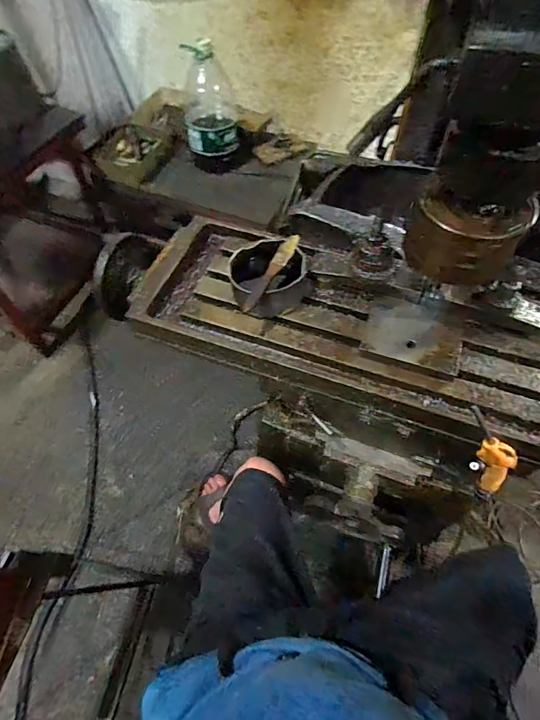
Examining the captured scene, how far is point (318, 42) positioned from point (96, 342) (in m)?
1.364

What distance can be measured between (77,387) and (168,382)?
36.5 cm

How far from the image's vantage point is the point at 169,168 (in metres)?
1.561

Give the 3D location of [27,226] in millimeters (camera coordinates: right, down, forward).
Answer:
(-990, -541, 1685)

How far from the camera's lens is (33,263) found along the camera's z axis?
5.842ft

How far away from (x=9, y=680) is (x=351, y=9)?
2.201m

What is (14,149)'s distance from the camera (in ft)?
4.700

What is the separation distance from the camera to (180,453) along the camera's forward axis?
1385 mm

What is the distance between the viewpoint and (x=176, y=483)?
1.334 meters

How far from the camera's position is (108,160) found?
1.502 meters

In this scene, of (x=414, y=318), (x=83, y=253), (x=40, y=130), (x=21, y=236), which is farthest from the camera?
(x=83, y=253)

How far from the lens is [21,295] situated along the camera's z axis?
1789mm

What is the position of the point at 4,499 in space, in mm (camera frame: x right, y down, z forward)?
(-898, 474, 1389)

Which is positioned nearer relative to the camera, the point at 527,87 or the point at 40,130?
the point at 527,87

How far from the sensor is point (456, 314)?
57.5 centimetres

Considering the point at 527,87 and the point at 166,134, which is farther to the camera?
the point at 166,134

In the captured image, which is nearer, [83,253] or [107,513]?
[107,513]

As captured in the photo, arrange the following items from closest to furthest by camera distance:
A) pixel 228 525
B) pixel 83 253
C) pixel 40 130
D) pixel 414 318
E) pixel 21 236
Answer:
pixel 414 318 → pixel 228 525 → pixel 40 130 → pixel 21 236 → pixel 83 253

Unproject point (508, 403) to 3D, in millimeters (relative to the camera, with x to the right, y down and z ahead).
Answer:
(308, 57, 530)

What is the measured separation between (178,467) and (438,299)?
3.431 ft

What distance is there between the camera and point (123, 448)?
4.709ft

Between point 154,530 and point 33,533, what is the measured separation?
0.369m

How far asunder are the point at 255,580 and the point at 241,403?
93.0 cm
